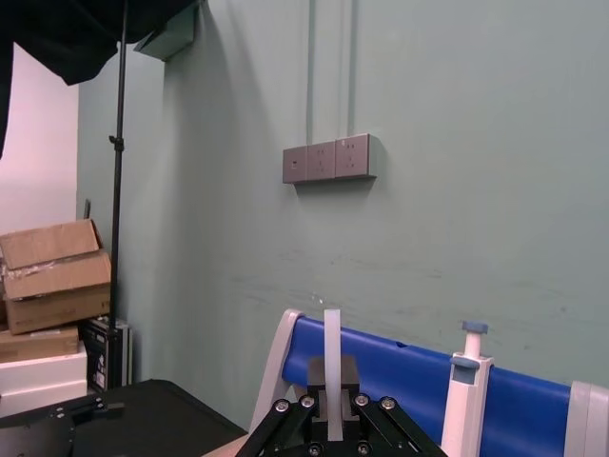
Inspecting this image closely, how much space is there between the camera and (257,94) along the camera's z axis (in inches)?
43.03

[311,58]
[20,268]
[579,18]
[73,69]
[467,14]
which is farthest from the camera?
[20,268]

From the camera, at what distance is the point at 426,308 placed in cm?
72.1

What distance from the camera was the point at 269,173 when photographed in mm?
1049

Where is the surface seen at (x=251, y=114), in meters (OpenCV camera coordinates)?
(-0.168, -0.356, 1.111)

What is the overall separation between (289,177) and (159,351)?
1.025 meters

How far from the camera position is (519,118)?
614 mm

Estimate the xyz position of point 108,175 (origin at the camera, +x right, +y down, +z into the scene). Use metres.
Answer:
(-1.067, -0.315, 1.993)

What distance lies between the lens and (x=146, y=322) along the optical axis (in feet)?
5.300

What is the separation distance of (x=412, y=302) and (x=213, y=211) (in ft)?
2.485

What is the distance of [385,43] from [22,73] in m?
2.356

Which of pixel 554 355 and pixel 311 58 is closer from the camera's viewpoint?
pixel 554 355

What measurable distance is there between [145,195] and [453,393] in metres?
1.615

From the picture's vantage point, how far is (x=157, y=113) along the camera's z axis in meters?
1.551

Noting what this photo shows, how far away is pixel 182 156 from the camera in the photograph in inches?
55.09

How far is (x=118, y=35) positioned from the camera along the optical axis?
116.2 centimetres

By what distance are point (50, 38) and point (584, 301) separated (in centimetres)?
141.9

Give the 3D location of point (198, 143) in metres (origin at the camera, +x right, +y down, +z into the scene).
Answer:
(-0.388, -0.323, 1.322)

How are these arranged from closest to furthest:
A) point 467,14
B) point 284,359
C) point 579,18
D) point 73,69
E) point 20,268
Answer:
point 284,359, point 579,18, point 467,14, point 73,69, point 20,268

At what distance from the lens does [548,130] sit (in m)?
0.585

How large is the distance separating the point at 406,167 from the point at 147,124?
130.0 centimetres

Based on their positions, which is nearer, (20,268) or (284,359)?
(284,359)

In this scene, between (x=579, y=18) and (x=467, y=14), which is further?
(x=467, y=14)
